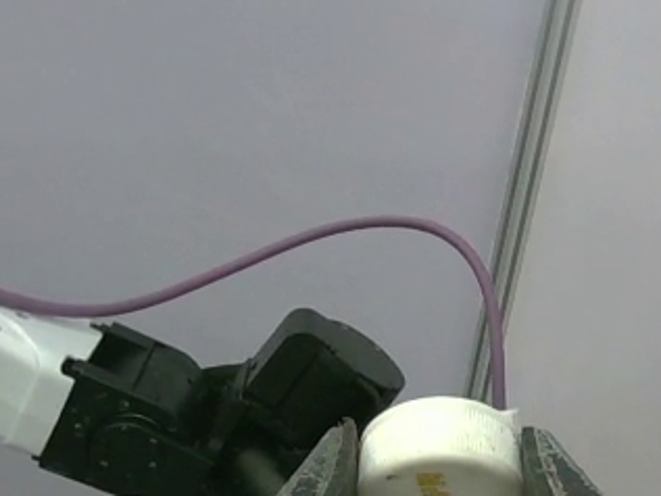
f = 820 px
Which has the lower depth value, the spot at (513, 486) or the spot at (561, 274)?
The spot at (513, 486).
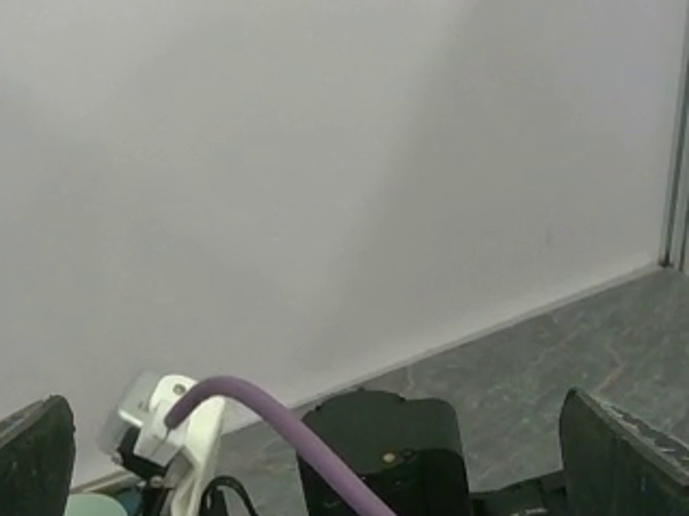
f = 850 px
Which has the lower depth value, the spot at (564, 225) or the spot at (22, 158)?
The spot at (22, 158).
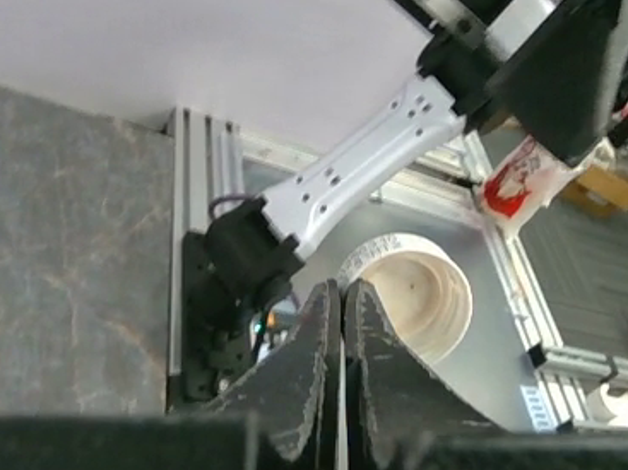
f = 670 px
Which has the lower depth value, the spot at (562, 216) or the spot at (462, 248)?
The spot at (462, 248).
